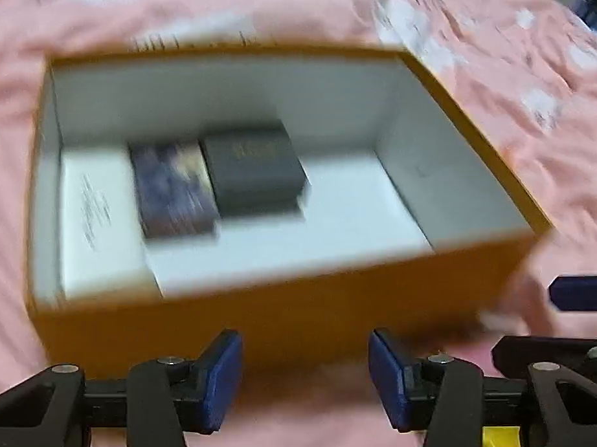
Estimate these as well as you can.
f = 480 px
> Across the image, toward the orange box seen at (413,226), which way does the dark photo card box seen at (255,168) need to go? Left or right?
right
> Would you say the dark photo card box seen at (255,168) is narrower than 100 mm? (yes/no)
yes
